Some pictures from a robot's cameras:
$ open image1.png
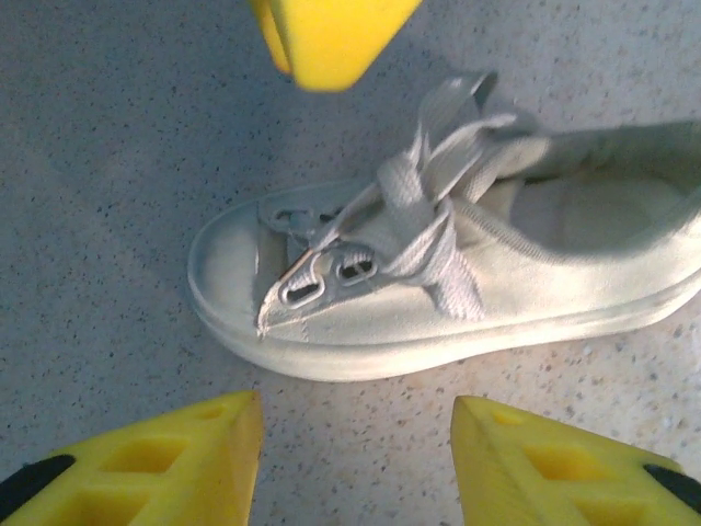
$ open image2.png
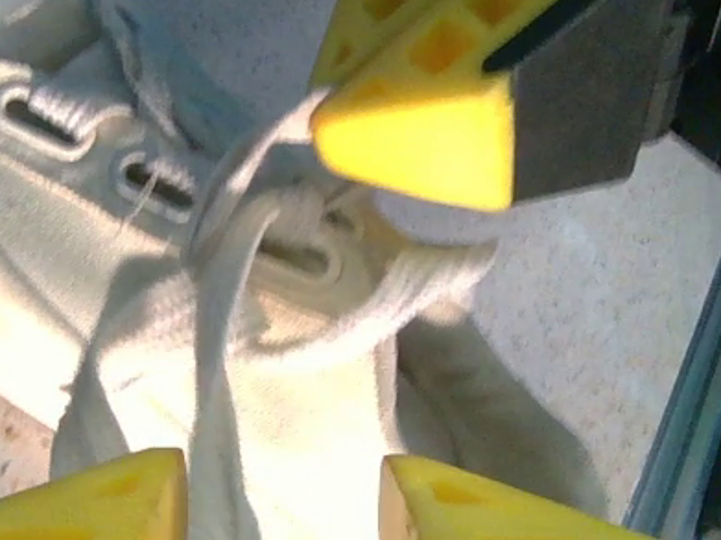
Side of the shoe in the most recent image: left.
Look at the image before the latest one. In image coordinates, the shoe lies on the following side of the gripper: right.
